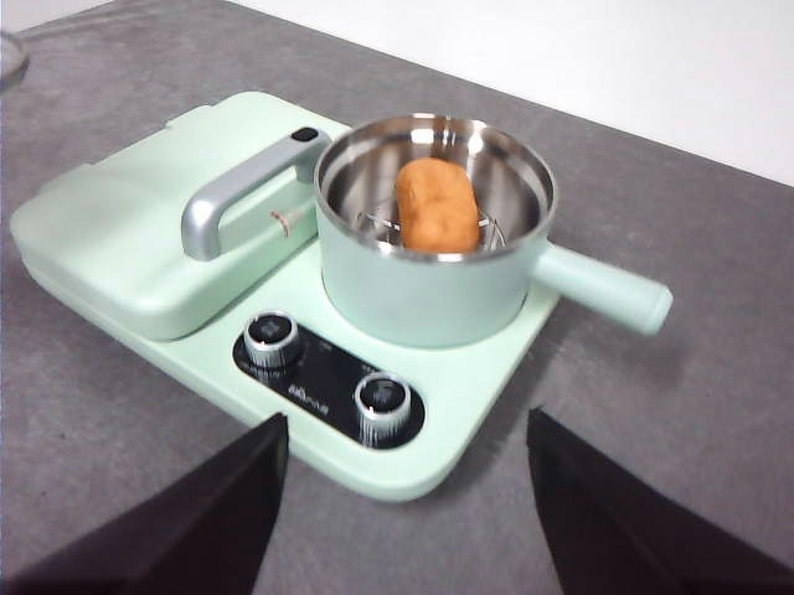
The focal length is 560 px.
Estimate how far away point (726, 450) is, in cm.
39.5
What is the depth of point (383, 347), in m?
0.369
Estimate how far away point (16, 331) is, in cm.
42.5
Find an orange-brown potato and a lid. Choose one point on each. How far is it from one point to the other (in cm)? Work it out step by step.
Orange-brown potato: pixel (439, 216), depth ≈ 34.9 cm
Lid: pixel (97, 236), depth ≈ 37.8 cm
Offset across the image ≈ 22.9 cm
Depth offset = 37.8 - 34.9 = 2.9 cm
Total distance = √(offset across the image² + depth offset²) = √(22.9² + 2.9²) = 23.1 cm
